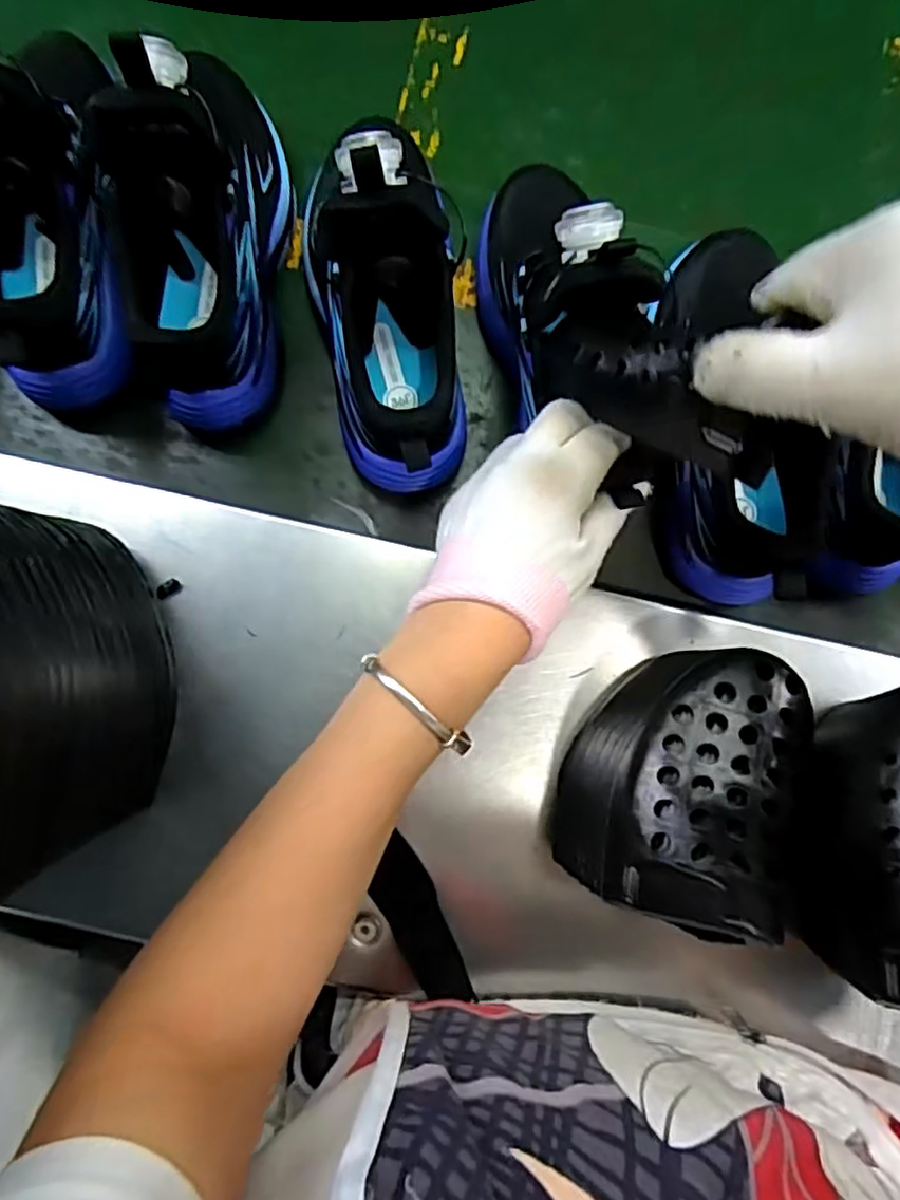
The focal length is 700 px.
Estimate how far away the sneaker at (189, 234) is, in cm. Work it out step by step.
Edges: (146, 32), (235, 433)
Physical size parallel to the image plane ≈ 21.8 cm
Size in the image = √((235 - 146)² + (433 - 32)²) = 411 px
Depth = focal length · physical size / size in the image = 700 · 21.8 / 411 = 37.1 cm
